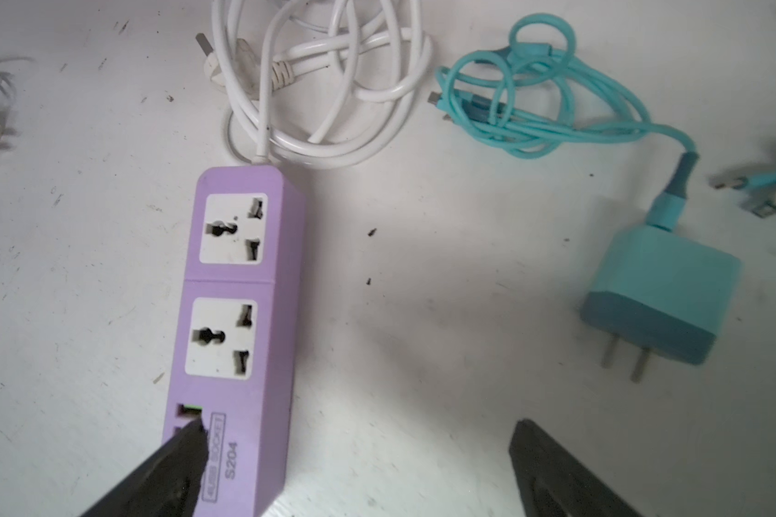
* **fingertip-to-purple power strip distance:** 0.076 m
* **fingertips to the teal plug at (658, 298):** 0.135 m
